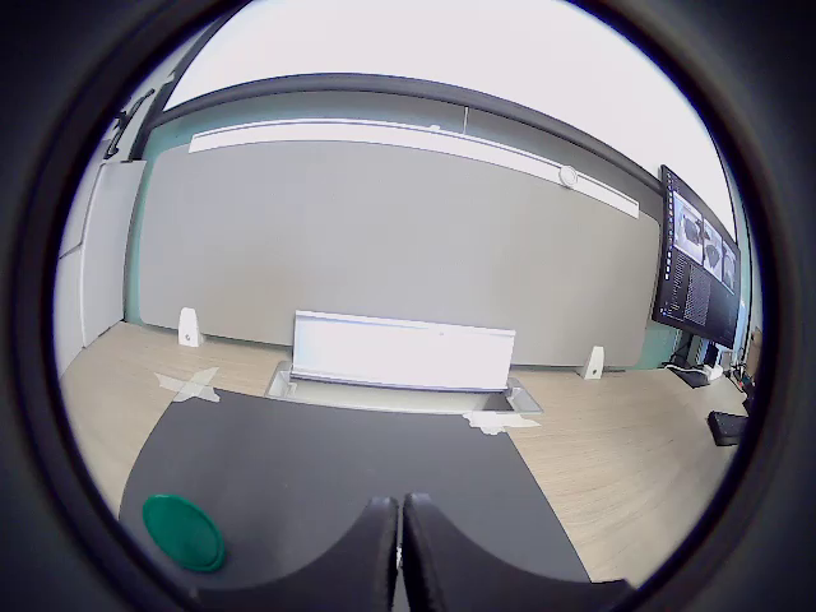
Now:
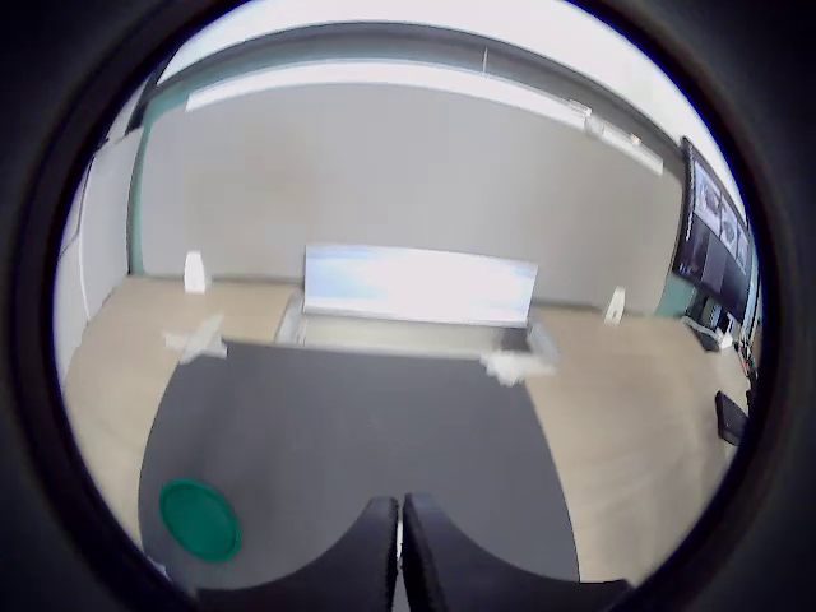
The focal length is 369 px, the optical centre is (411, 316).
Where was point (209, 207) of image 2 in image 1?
[205, 262]
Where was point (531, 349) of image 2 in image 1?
[512, 408]
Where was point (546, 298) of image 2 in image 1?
[524, 364]
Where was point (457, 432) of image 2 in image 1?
[445, 474]
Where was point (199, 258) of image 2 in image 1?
[193, 314]
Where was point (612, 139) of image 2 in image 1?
[587, 187]
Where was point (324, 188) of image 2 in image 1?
[314, 254]
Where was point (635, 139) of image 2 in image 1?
[610, 183]
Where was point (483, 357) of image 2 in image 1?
[466, 413]
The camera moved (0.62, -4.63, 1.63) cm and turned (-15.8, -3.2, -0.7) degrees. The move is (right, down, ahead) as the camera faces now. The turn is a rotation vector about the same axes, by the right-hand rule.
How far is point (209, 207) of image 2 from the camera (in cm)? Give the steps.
In image 1: (205, 262)
Lens distortion: too large to triangulate
Depth by eye: about 38.9 cm
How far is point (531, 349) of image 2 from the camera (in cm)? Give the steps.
In image 1: (512, 408)
Lens distortion: too large to triangulate
Depth by eye: about 46.0 cm
